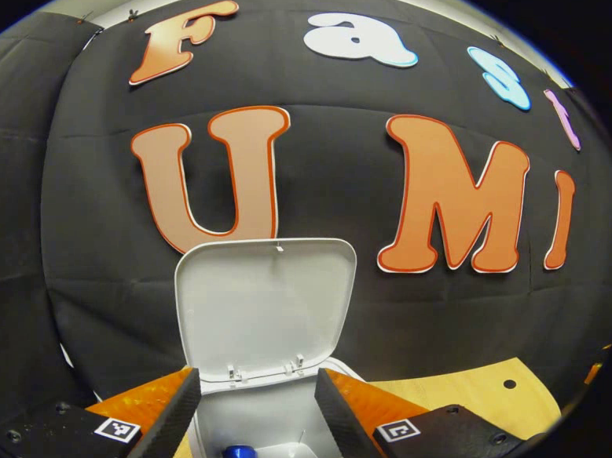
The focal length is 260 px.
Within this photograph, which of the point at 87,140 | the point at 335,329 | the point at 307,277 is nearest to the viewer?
the point at 307,277

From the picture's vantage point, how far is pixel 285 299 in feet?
0.964

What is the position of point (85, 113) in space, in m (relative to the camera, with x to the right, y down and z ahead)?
(-0.549, -0.382, 0.402)

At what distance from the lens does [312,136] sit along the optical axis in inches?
16.93

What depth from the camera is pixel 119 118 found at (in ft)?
1.435

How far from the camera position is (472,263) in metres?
0.466

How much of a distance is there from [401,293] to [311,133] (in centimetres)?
40.1

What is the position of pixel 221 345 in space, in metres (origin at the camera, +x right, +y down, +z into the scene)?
(-0.101, 0.165, 0.268)

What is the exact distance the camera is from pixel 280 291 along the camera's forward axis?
0.942 ft

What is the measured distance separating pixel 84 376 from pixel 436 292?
1048 millimetres

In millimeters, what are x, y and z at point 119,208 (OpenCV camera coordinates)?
(-439, -69, 478)

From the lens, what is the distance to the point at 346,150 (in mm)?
432

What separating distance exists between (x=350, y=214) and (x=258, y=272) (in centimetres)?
24.7

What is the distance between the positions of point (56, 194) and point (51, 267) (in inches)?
9.02

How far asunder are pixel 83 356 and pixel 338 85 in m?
1.045

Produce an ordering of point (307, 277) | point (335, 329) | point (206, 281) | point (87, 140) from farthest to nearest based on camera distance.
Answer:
point (87, 140) → point (335, 329) → point (307, 277) → point (206, 281)

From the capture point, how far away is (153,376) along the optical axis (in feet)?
1.793

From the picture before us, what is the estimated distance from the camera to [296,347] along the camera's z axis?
324mm

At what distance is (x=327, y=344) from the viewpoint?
34.8cm

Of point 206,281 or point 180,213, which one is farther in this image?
point 180,213

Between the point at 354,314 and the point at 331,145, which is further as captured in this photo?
the point at 354,314

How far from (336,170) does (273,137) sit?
0.131 meters
